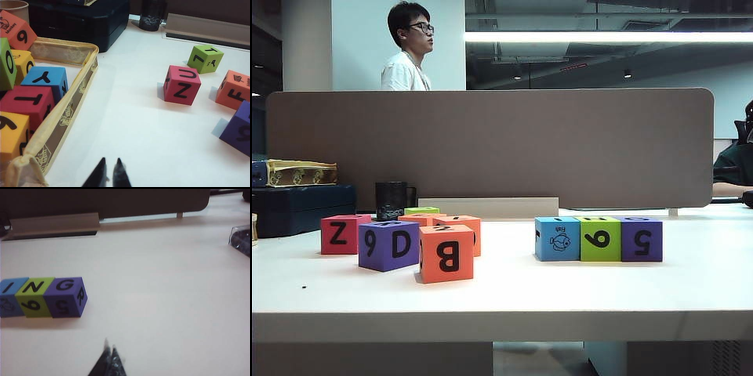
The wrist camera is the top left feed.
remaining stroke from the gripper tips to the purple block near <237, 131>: 5.1 inches
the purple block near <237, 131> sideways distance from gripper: Right: 6.3 inches
